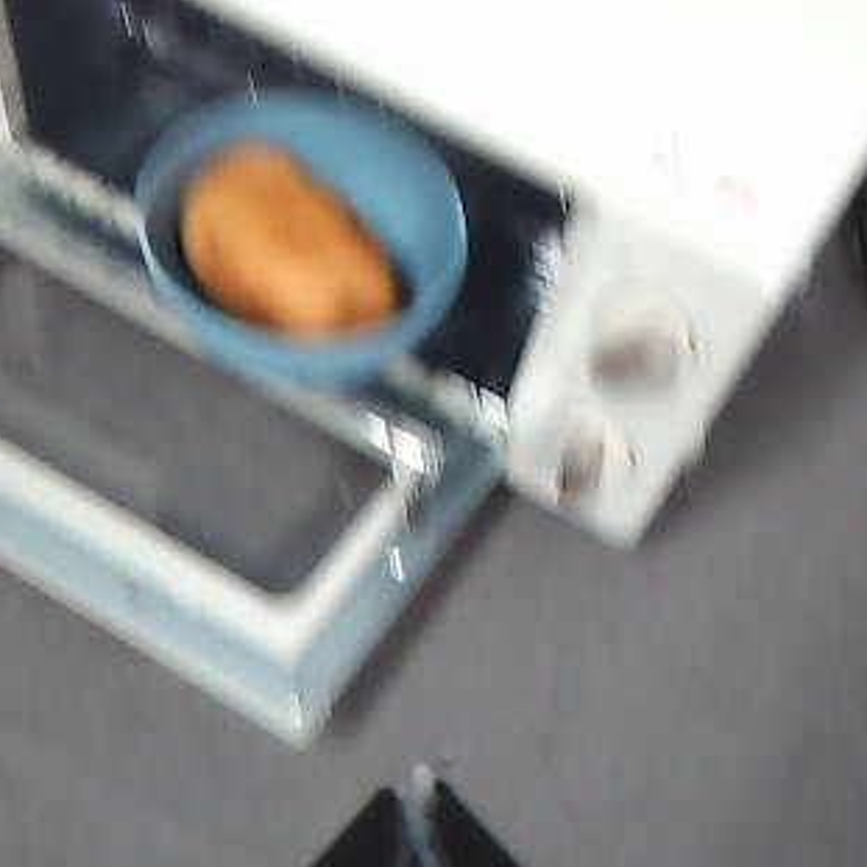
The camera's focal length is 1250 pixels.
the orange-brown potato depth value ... 45.0 cm
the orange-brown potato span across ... 6.0 cm
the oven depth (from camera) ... 42.4 cm
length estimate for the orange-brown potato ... 8.6 cm
